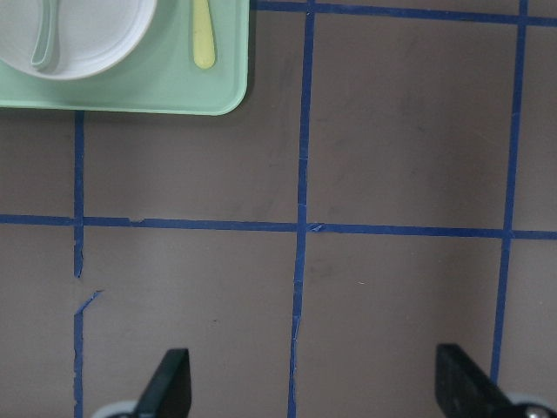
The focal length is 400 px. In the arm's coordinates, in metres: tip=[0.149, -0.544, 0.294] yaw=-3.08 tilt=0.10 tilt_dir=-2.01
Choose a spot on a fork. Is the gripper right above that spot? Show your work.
Fork: at (202, 36)
Where the gripper would land: (280, 259)
Gap right in the image ≈ -0.077 m
Gap up in the image ≈ 0.239 m
Image right, in the arm's axes = (cos(yaw), sin(yaw)) = (cos(-3.08), sin(-3.08)) = (-0.998, -0.062)
Image up, in the arm's axes = (-sin(yaw), cos(yaw)) = (0.062, -0.998)
Move = gap right × image right + gap up × image up = -0.077 × (-0.998, -0.062) + 0.239 × (0.062, -0.998) = (0.092, -0.234) m
Goal = tip + move = (0.149, -0.544) + (0.092, -0.234) = (0.241, -0.778) m
Length of the move = √(0.092² + (-0.234)²) = 0.251 m
Lined up (within 0.02 m)? 0.251 ≥ 0.02, so no
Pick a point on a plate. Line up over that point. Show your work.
Plate: at (100, 36)
Where the gripper would land: (280, 259)
Gap right in the image ≈ -0.183 m
Gap up in the image ≈ 0.242 m
Image right, in the arm's axes = (cos(yaw), sin(yaw)) = (cos(-3.08), sin(-3.08)) = (-0.998, -0.062)
Image up, in the arm's axes = (-sin(yaw), cos(yaw)) = (0.062, -0.998)
Move = gap right × image right + gap up × image up = -0.183 × (-0.998, -0.062) + 0.242 × (0.062, -0.998) = (0.198, -0.230) m
Goal = tip + move = (0.149, -0.544) + (0.198, -0.230) = (0.347, -0.774) m
Length of the move = √(0.198² + (-0.230)²) = 0.303 m
Lined up before the move (within 0.02 m)? 0.303 ≥ 0.02, so no
